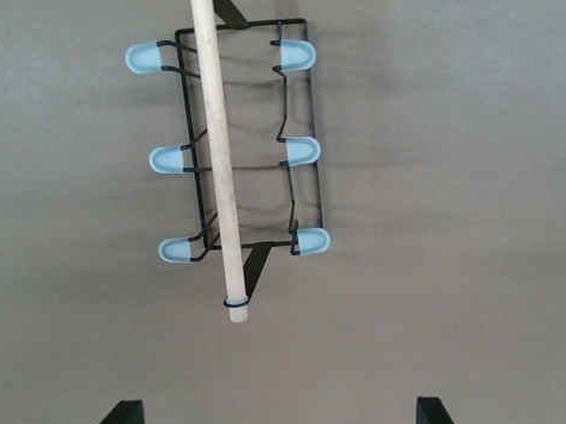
Work out how far the spot at pixel <146, 318> is from the camera's viewpoint. Answer in meters. Digits only.
0.543
how far is the spot at pixel <440, 342> from the spot at pixel <470, 396> in real life
Answer in meters. Digits only.
0.082
what depth is the spot at pixel <168, 303> at
Answer in meters. Digits only.
0.537
